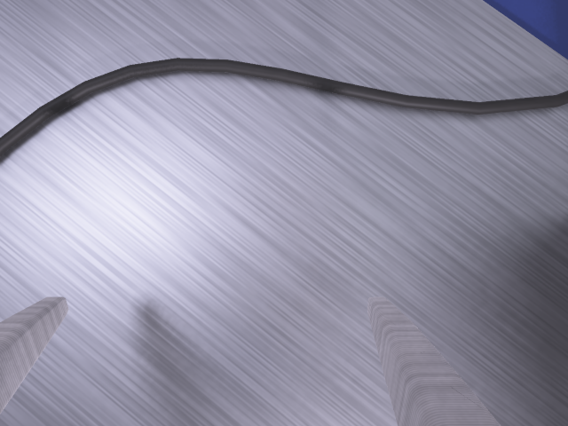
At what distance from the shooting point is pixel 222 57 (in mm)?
113

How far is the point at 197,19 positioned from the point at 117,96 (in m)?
0.034

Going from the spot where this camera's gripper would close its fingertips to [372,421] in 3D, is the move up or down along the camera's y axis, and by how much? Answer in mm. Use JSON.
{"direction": "down", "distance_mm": 37}

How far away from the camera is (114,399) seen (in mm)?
102

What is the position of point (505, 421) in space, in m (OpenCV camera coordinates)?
(0.061, 0.058, 0.102)

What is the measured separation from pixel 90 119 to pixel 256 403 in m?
0.096

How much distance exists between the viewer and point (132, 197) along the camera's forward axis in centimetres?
10.8

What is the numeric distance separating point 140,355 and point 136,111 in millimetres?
71

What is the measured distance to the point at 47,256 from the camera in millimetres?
106

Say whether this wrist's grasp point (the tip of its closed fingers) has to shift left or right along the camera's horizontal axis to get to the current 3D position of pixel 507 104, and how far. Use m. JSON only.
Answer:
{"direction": "right", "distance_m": 0.080}

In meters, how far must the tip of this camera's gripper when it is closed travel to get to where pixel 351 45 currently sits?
0.086

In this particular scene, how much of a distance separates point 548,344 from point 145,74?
0.140 meters

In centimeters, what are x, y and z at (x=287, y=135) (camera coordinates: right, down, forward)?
(0.1, -2.3, 11.1)

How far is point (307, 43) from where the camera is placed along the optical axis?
0.114m

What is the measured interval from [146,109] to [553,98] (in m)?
0.121

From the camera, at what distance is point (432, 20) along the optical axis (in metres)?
0.115

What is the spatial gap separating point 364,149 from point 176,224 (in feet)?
0.196

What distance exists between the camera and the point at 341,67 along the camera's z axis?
4.46 inches

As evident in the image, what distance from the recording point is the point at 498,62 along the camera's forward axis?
114 millimetres

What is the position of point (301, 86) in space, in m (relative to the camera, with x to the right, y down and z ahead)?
(0.005, -0.038, 0.112)

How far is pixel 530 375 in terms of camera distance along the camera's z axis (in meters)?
0.104

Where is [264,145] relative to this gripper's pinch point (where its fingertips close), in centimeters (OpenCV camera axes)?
(0.9, -4.1, 2.8)
